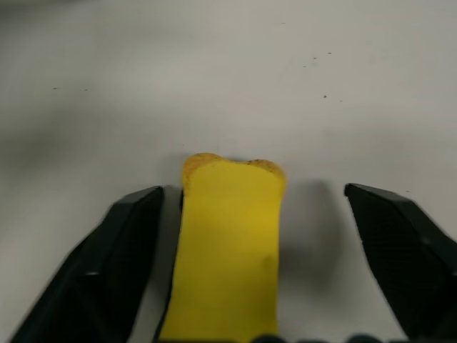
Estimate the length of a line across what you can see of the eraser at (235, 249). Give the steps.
True size: about 3.2 cm
Edges: (177, 247), (279, 252)
Size in pixels = sqrt((279 - 177)^2 + (252 - 247)^2) = 102 px
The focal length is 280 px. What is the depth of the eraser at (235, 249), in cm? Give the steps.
Depth = focal length * true size / size in pixels = 280 * 3.2 / 102 = 8.8 cm
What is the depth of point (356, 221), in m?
0.091
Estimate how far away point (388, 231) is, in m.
0.076
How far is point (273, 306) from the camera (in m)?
0.082
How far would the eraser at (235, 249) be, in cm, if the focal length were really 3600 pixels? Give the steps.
Depth = focal length * true size / size in pixels = 3600 * 3.2 / 102 = 112.9 cm
